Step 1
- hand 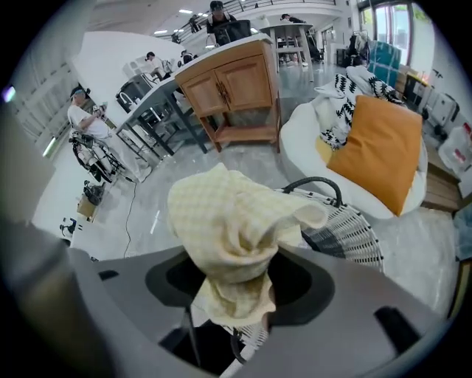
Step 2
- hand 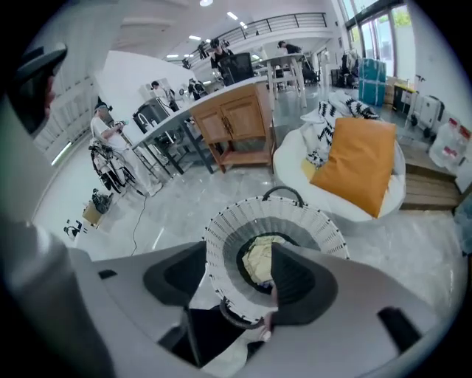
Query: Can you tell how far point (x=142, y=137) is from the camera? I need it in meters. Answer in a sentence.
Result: Point (x=142, y=137) lies at roughly 1.299 m from the camera.
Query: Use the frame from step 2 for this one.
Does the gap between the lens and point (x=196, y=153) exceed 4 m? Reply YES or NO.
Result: NO
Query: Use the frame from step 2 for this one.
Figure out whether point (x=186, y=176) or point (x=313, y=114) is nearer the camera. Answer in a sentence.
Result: Of point (x=313, y=114) and point (x=186, y=176), the shallower in depth is point (x=313, y=114).
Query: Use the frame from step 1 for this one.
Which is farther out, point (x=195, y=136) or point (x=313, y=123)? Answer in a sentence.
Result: Of point (x=195, y=136) and point (x=313, y=123), the camera is farther from point (x=195, y=136).
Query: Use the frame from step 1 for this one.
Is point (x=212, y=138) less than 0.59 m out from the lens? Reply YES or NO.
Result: NO
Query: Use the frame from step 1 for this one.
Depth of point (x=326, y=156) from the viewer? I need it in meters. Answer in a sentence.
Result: The distance between the lens and point (x=326, y=156) is 0.506 m.
